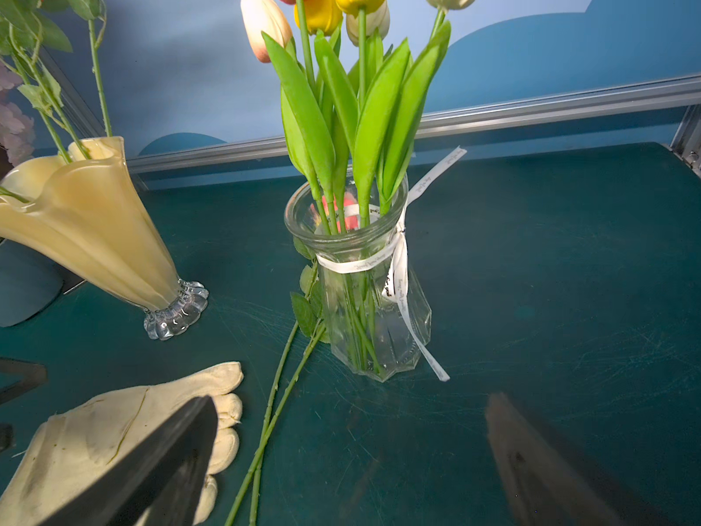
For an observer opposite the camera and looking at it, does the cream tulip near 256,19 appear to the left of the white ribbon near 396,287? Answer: no
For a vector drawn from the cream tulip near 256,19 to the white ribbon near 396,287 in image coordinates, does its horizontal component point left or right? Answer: right
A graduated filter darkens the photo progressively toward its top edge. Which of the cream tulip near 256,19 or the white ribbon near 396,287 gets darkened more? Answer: the cream tulip
